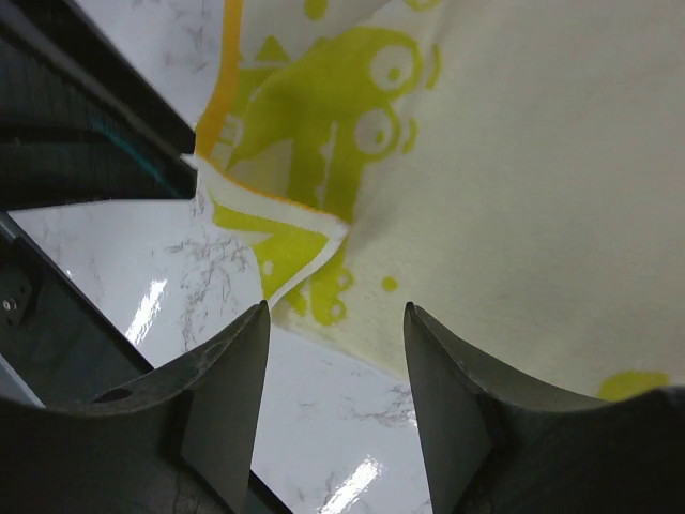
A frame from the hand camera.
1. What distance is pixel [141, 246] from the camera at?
0.321 metres.
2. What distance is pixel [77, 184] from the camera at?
0.145 metres.
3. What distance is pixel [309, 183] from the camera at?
0.258 metres.
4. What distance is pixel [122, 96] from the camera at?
0.167 metres.
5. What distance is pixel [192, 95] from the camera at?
0.284 metres.
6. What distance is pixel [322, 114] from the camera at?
0.247 metres.
